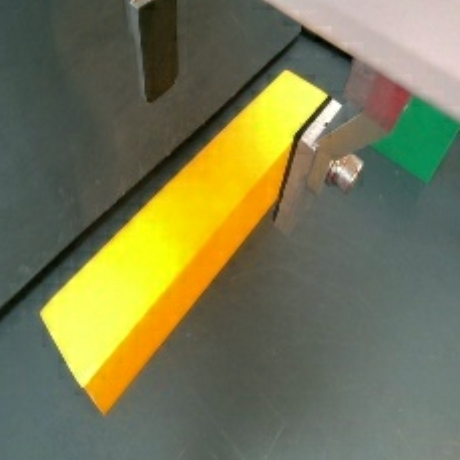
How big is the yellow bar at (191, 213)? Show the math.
Actual size ≈ 19.6 cm
Edge pixels: (69, 367), (300, 78)
Size in pixels = √((300 − 69)² + (367 − 78)²) = 370 px
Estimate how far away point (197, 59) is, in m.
0.247
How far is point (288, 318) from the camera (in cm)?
17.8
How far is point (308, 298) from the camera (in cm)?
18.3
